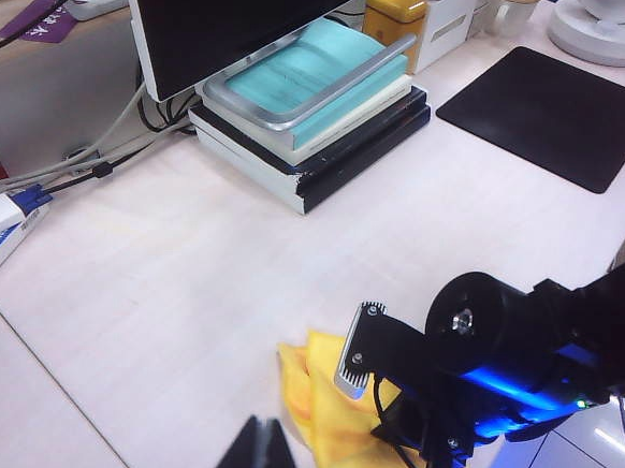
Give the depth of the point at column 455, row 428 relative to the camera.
0.34m.

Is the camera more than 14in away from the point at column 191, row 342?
Yes.

